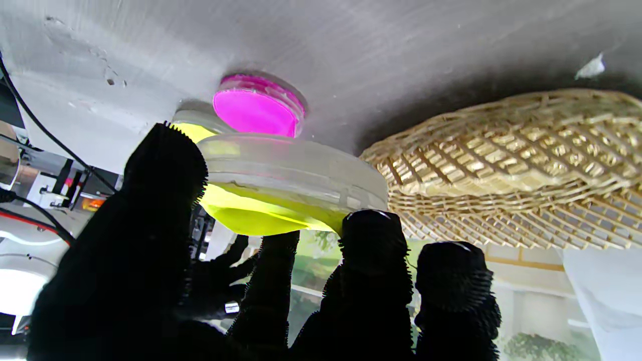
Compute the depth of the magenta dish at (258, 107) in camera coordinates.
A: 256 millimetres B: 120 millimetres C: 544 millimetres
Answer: A
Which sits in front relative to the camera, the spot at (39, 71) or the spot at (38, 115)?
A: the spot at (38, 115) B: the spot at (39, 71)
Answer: B
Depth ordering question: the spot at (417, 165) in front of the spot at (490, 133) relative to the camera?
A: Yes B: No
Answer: B
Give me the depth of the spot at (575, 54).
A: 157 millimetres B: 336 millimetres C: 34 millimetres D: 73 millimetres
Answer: A
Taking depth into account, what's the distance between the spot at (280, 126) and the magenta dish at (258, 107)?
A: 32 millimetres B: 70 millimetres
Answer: A
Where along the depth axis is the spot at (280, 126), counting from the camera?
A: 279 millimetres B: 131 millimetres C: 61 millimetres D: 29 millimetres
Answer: A
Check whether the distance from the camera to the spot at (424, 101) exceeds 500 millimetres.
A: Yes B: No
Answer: B
